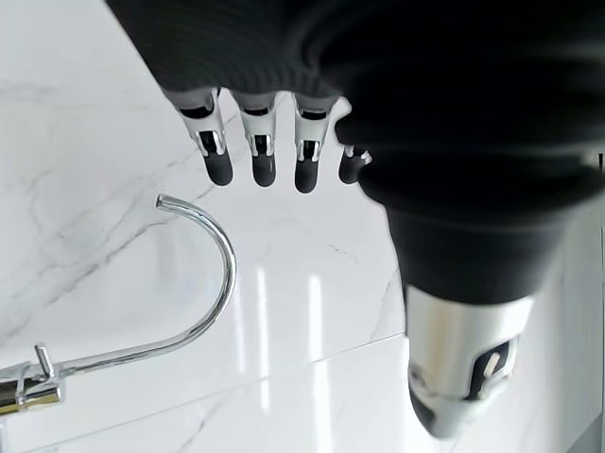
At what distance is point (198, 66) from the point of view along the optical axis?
2.73 inches

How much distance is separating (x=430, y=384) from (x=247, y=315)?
53.7 cm

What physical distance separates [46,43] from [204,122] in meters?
0.50

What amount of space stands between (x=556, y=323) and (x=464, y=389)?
55.72 inches

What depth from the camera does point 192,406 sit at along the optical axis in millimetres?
530

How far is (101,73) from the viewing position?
0.45 m

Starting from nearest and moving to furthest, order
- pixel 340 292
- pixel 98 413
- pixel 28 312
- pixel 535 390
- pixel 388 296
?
pixel 28 312 < pixel 98 413 < pixel 340 292 < pixel 388 296 < pixel 535 390

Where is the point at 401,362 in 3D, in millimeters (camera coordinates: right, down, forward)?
(262, 321, 790)

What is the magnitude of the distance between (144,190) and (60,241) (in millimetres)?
136

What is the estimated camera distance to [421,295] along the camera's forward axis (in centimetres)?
6.0

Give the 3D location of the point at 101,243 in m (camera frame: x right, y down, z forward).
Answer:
(-0.311, -0.001, 0.458)

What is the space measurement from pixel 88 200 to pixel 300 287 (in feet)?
1.30

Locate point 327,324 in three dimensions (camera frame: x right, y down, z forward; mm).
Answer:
(53, 183, 667)

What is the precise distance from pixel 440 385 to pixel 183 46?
0.09 meters

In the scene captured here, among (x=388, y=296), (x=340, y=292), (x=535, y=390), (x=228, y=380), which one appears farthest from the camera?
(x=535, y=390)

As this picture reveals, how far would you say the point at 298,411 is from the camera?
637mm

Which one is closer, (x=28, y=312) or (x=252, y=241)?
(x=28, y=312)

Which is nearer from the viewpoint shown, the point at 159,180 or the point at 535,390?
the point at 159,180

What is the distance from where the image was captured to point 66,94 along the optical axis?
1.420ft

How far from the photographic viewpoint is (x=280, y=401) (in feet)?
2.01

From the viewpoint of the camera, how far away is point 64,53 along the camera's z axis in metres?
0.43

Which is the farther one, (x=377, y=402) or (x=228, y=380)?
(x=377, y=402)

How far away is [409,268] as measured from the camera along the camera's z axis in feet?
0.20
